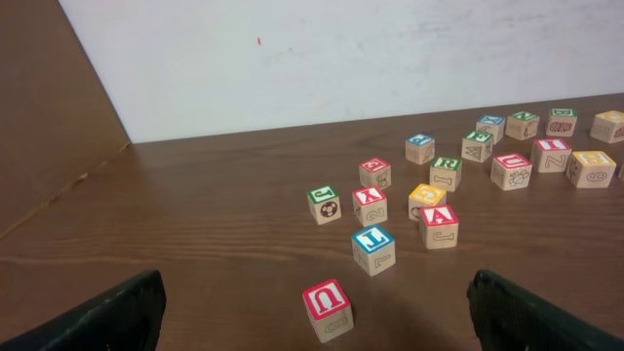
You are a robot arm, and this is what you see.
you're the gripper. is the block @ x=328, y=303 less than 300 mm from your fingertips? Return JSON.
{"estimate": true}
